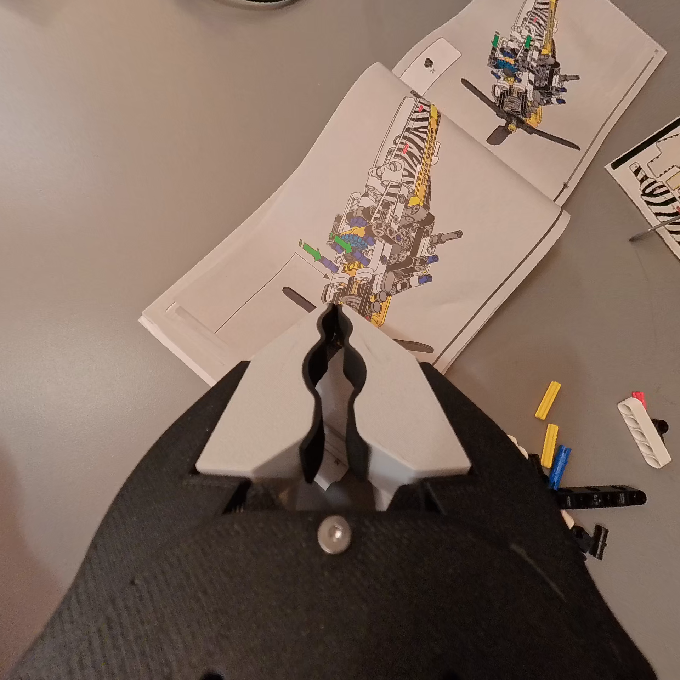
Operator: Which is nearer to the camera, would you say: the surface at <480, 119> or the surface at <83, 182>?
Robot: the surface at <83, 182>
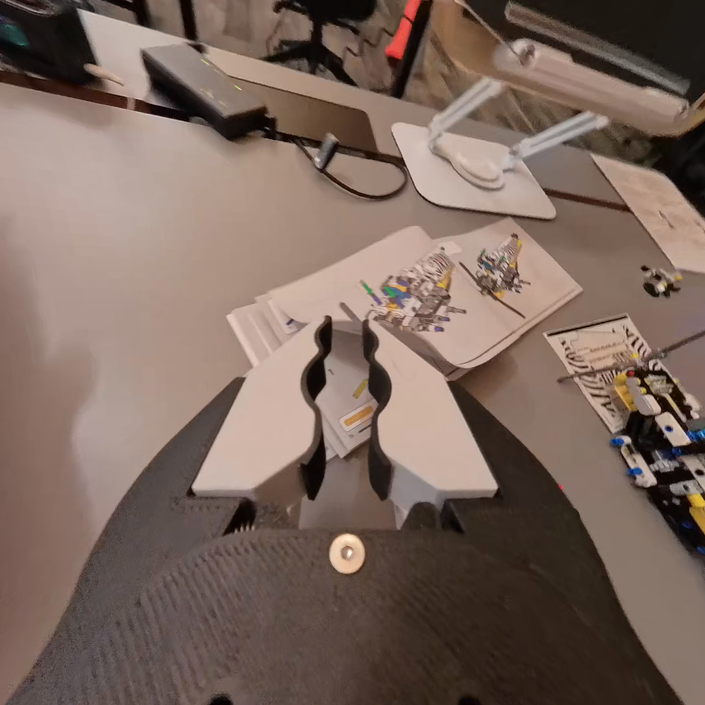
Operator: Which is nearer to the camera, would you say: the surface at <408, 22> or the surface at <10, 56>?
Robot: the surface at <10, 56>
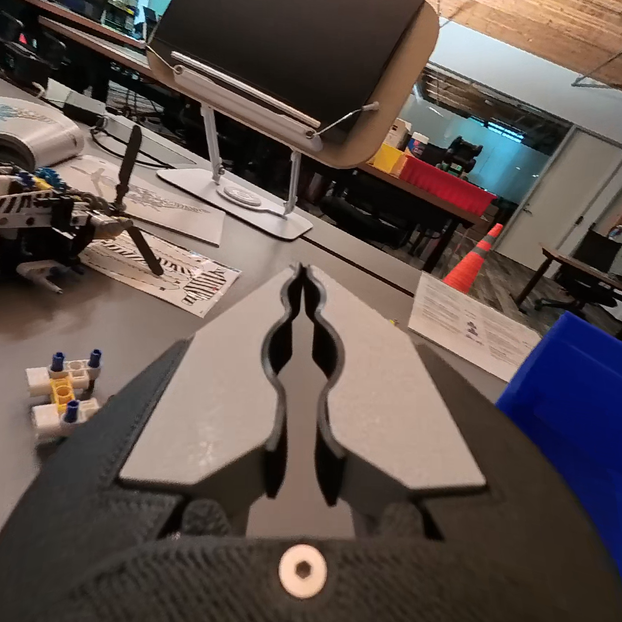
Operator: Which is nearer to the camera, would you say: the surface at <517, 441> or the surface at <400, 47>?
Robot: the surface at <517, 441>
